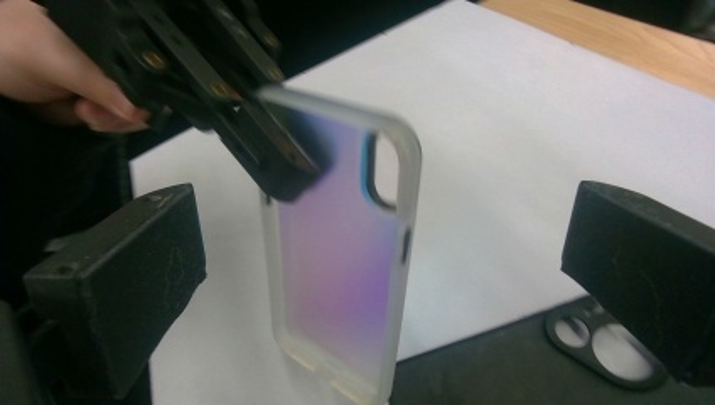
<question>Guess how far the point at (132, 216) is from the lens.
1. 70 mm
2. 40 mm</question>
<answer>1</answer>
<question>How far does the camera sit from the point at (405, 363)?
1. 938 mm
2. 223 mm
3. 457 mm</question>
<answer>2</answer>
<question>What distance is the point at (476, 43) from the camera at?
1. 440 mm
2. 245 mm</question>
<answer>1</answer>
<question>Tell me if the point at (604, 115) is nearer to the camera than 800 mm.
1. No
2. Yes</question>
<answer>2</answer>
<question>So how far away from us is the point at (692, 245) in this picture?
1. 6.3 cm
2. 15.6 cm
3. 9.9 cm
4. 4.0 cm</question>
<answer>1</answer>
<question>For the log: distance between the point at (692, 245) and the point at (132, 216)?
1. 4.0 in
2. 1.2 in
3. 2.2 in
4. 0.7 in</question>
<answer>1</answer>
